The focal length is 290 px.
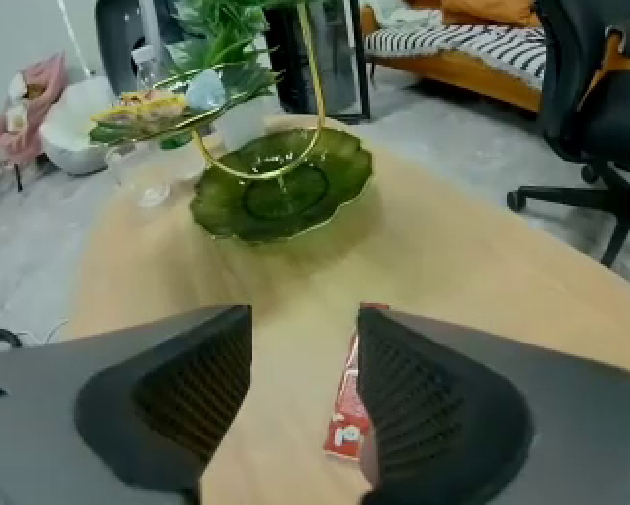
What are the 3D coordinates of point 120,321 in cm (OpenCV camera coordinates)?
(-21.0, 8.7, 29.9)

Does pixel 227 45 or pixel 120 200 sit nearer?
pixel 227 45

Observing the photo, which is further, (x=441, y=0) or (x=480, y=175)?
(x=441, y=0)

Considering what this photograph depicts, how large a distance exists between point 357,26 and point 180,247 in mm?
1338

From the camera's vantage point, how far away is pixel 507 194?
89.1 cm

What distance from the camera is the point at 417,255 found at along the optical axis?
0.297 metres

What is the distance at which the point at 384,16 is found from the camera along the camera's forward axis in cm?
156.1

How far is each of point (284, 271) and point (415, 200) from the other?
6.98 inches

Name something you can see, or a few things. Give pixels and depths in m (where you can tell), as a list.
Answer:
- black office chair (623, 89)
- red packet (351, 408): 0.209 m

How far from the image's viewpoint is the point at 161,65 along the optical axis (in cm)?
35.8

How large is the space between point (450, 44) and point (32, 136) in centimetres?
283.3

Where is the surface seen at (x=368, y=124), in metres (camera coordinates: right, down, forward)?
(0.300, -0.680, 1.472)

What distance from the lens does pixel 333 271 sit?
30.5cm

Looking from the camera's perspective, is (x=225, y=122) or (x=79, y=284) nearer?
(x=79, y=284)

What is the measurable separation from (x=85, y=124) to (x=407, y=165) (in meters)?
2.374

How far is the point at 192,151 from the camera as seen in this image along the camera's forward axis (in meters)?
0.457

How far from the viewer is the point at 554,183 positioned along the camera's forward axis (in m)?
0.913

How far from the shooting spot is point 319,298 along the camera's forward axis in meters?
0.287
